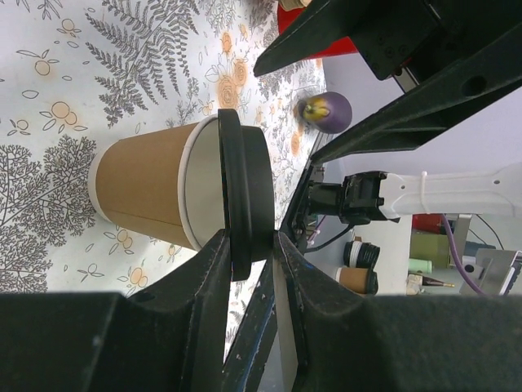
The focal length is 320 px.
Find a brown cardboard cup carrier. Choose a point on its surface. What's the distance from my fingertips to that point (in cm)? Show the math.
Where the fingertips would meet: pixel (251, 237), depth ≈ 14.9 cm
Brown cardboard cup carrier: pixel (155, 183), depth ≈ 16.7 cm
Ahead = object depth - fingertip depth = 16.7 - 14.9 = 1.8 cm
Right of the fingertips ≈ -5.0 cm
Down from the fingertips ≈ -2.6 cm
Total distance = √(ahead² + right² + down²) = √(1.8² + (-5.0)² + (-2.6)²) = 5.9 cm
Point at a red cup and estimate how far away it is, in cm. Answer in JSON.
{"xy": [341, 48], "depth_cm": 45.8}
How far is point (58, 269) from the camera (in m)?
0.197
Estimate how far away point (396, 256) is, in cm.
235.8
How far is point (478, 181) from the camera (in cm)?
43.9
